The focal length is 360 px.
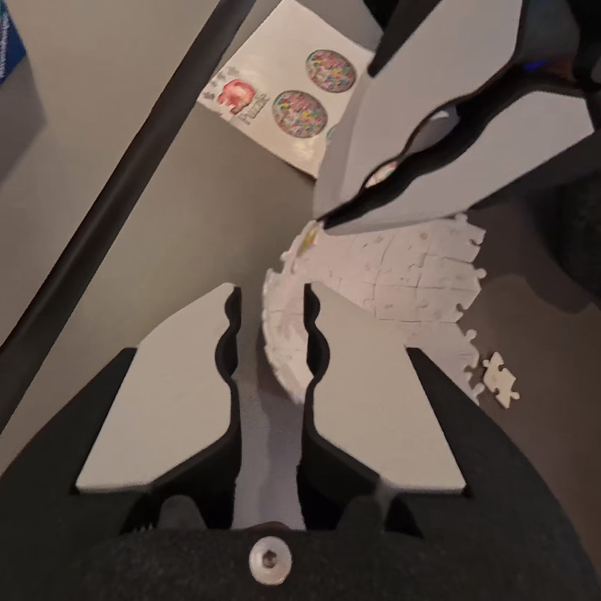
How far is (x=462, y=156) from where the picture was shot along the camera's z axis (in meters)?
0.129

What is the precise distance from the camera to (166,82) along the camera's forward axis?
0.266m

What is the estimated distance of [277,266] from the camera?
25.7 centimetres

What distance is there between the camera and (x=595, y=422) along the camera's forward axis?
1.025 feet

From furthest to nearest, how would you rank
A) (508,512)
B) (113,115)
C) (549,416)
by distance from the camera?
(549,416), (113,115), (508,512)

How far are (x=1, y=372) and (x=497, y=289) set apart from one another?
362mm

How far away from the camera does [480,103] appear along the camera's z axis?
5.02 inches

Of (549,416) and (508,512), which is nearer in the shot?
(508,512)

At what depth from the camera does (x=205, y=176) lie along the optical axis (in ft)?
0.843

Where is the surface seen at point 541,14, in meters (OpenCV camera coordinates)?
(0.073, -0.088, 0.118)

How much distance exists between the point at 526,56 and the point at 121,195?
22.4 centimetres

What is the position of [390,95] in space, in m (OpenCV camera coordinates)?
(0.028, -0.066, 0.119)

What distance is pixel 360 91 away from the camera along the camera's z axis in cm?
12.2

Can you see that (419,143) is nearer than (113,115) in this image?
No

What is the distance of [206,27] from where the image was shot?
0.952 ft

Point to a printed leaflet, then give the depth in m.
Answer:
[288, 96], 0.299 m

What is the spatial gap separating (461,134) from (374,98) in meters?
0.036

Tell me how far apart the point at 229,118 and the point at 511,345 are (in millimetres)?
291
